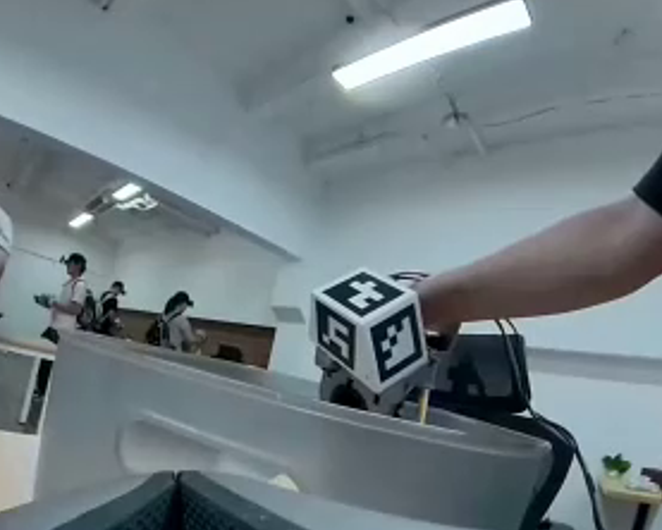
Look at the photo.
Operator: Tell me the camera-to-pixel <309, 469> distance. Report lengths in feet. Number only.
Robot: 0.4
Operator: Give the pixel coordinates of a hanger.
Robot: No hanger visible
